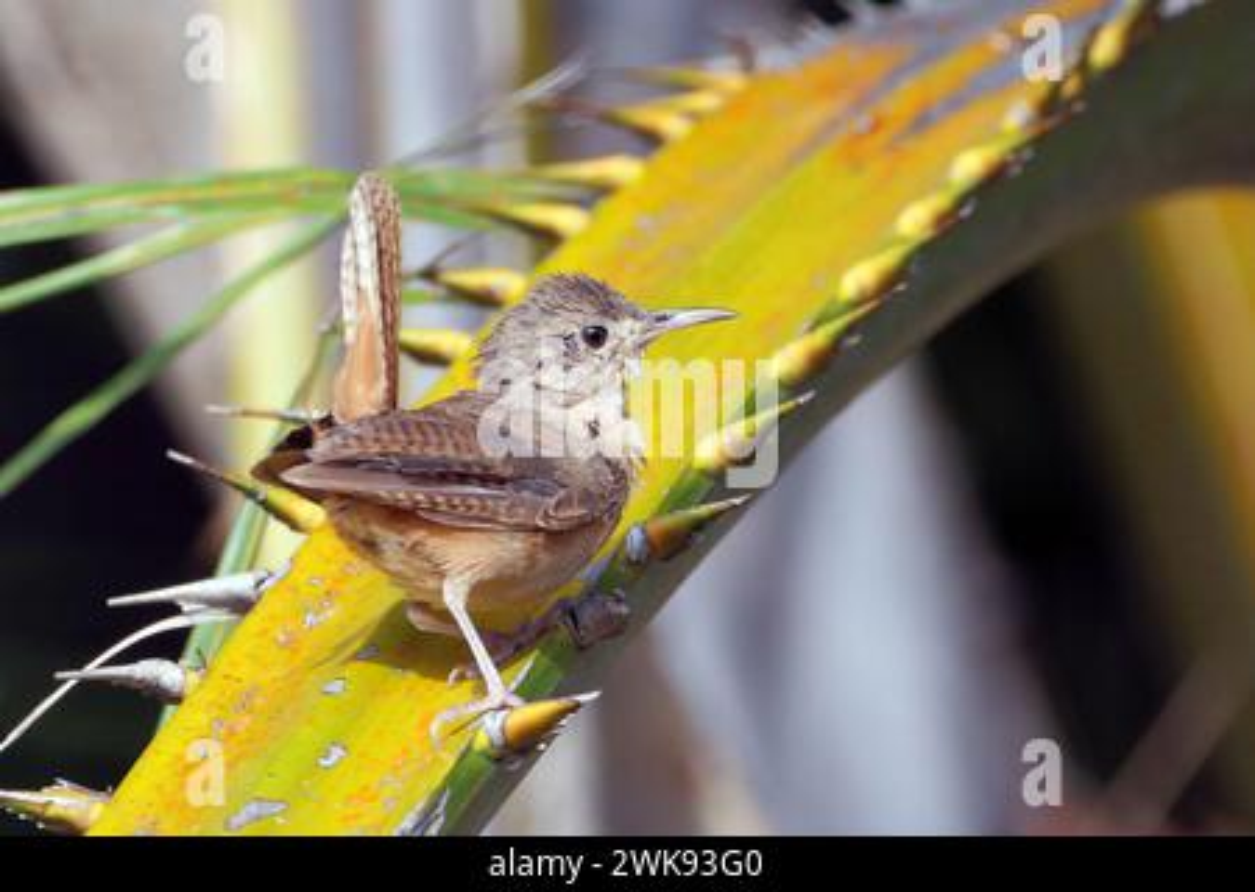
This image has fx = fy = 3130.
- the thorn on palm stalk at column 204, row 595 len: 29 mm
